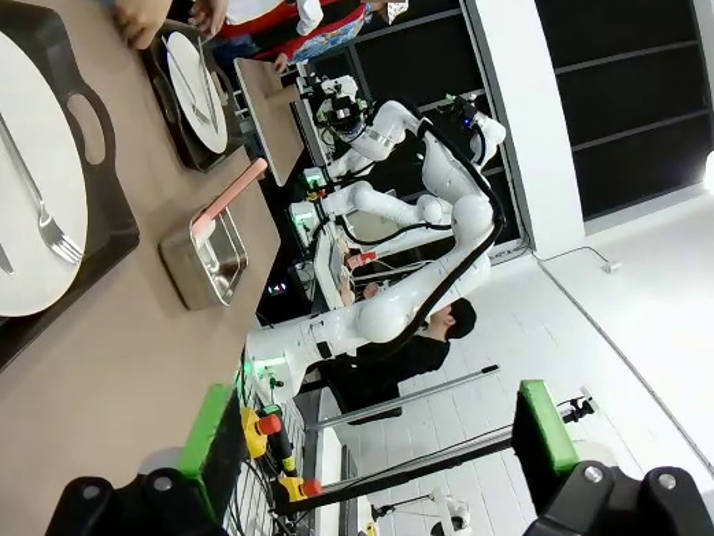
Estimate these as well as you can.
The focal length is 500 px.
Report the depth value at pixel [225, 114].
107.5 cm.
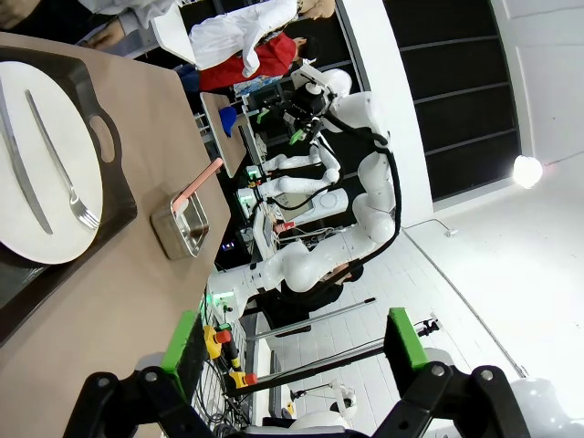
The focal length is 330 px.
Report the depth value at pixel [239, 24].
152.1 cm.
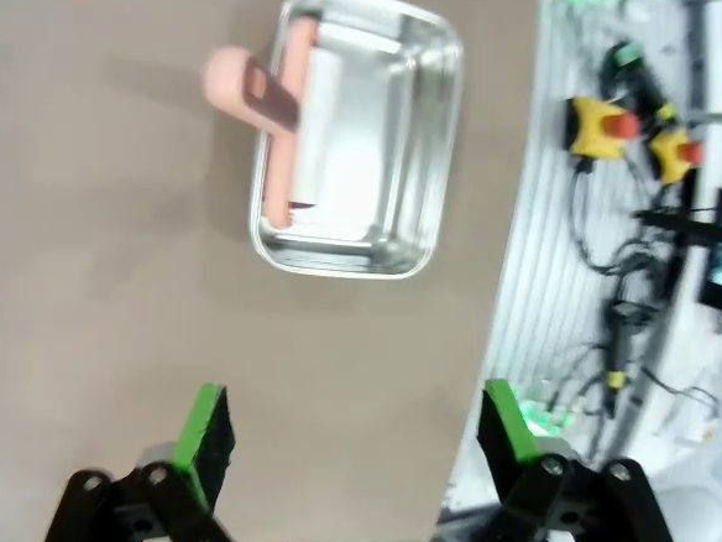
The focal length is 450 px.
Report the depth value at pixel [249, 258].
32.4 cm.
